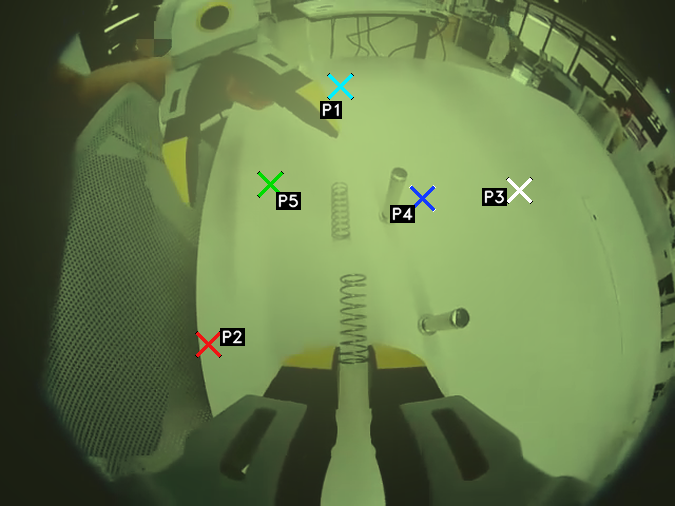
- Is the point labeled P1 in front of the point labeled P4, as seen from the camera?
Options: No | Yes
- No
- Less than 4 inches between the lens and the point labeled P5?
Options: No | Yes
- No
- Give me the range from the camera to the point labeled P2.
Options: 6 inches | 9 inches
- 6 inches
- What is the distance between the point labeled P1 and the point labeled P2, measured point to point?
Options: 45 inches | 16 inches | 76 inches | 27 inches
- 16 inches
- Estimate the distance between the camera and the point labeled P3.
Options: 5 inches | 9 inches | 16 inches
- 9 inches
